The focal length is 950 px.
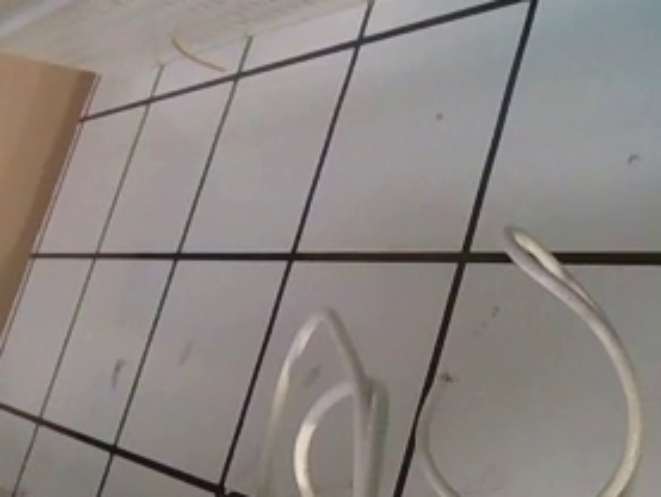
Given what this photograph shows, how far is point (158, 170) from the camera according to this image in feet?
1.74

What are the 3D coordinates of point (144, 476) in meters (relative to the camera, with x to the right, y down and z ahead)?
(-0.084, 0.103, 0.422)

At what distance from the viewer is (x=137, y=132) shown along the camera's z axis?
0.57 m

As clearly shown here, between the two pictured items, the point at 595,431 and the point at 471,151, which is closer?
the point at 595,431

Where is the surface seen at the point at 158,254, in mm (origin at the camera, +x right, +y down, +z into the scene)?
(-90, 4, 495)

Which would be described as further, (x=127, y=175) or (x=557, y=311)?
(x=127, y=175)

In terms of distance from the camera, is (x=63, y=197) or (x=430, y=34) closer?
(x=430, y=34)

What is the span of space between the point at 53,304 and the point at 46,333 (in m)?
0.02

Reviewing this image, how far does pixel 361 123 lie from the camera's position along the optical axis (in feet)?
1.29

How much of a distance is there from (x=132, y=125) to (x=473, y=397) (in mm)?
359

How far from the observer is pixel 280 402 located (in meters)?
0.35

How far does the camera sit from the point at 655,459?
0.23 meters

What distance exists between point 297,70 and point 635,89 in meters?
0.20

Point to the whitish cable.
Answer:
(363, 493)

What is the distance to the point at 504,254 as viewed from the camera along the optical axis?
303 millimetres

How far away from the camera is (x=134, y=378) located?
1.518 feet

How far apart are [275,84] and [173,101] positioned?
108 mm

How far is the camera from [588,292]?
0.893ft
